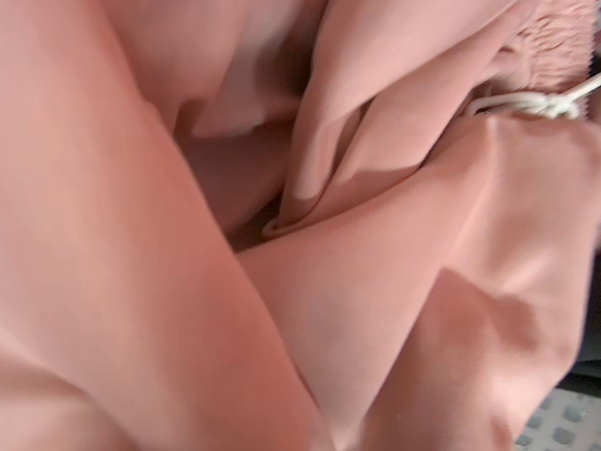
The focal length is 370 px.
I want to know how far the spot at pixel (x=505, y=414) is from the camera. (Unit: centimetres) 12.4
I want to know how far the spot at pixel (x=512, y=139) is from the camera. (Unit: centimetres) 15.3
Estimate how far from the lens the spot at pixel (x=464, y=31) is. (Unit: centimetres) 10.1
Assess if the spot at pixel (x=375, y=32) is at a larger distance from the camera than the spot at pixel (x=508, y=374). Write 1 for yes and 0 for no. 0
